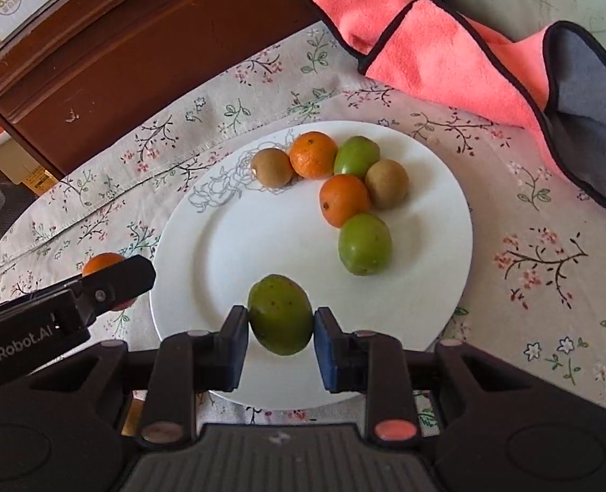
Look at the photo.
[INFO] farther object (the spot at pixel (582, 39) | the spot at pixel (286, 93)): spot at pixel (286, 93)
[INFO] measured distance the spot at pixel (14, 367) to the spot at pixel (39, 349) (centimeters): 1
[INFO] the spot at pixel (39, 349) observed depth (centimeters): 10
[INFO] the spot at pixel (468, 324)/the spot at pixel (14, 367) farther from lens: spot at pixel (468, 324)
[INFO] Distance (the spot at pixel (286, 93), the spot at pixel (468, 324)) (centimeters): 24
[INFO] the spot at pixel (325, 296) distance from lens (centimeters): 22
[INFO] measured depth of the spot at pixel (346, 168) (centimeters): 24
